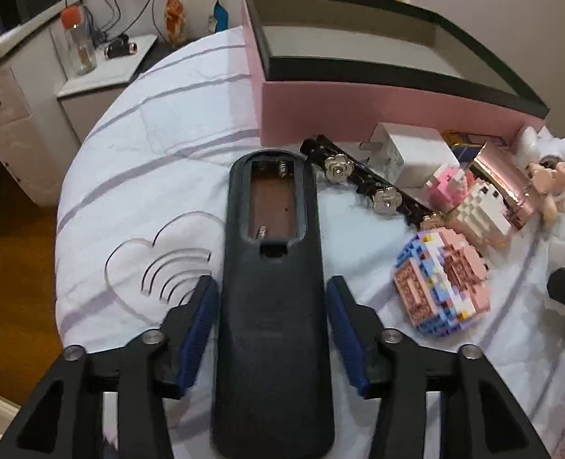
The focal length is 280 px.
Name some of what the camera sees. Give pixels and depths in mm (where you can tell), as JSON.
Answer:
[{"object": "black flowered hair clip", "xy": [366, 184], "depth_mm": 142}, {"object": "black remote control", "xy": [273, 321], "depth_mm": 99}, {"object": "clear heart plaque", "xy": [157, 267]}, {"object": "white charger", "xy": [407, 157], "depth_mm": 143}]

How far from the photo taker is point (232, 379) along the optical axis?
0.09 metres

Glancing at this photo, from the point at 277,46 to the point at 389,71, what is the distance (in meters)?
0.15

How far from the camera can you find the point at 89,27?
696 mm

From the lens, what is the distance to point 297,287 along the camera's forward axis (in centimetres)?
10.6

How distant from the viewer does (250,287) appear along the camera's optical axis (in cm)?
10.5

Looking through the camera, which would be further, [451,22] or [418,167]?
[451,22]

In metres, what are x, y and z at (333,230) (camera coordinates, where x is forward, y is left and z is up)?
(0.136, -0.025, -0.001)

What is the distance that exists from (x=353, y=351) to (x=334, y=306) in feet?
0.08

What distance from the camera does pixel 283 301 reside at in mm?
103

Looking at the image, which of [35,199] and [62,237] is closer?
[62,237]

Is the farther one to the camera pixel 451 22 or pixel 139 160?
pixel 451 22

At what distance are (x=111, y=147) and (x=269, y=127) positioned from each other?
0.10 m

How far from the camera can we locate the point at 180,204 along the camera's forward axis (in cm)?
13.4

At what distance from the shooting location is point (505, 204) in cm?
12.4

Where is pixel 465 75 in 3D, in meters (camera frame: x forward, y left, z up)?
(0.263, -0.239, 0.191)

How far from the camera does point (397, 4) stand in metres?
0.26

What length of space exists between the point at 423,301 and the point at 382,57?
26.6cm
